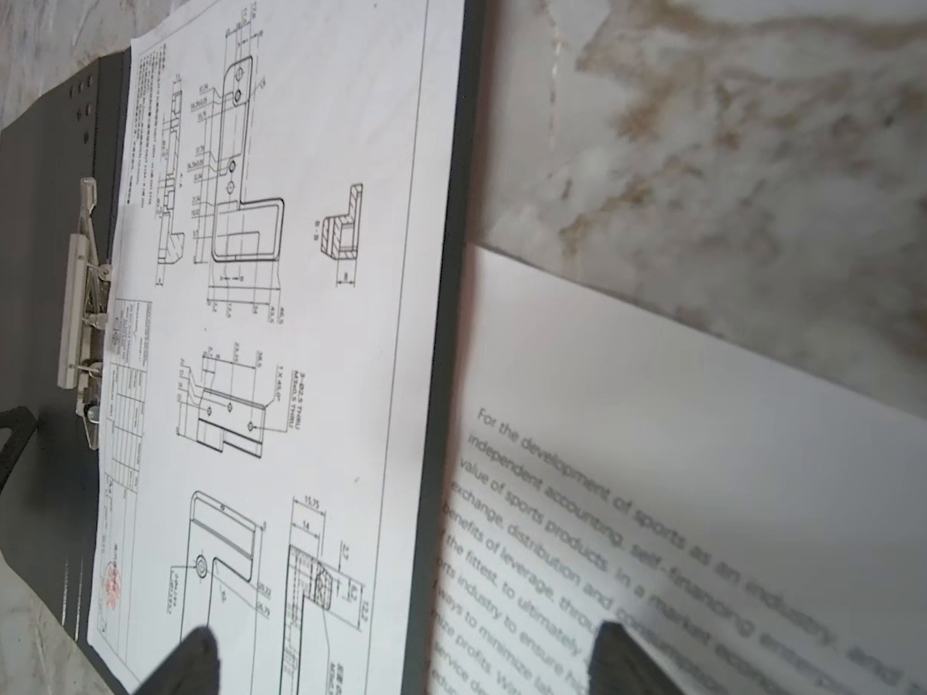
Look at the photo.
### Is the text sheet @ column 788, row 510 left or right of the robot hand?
Right.

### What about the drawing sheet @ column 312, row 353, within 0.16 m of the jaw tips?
Yes.

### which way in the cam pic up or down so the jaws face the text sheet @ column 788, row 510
Up.

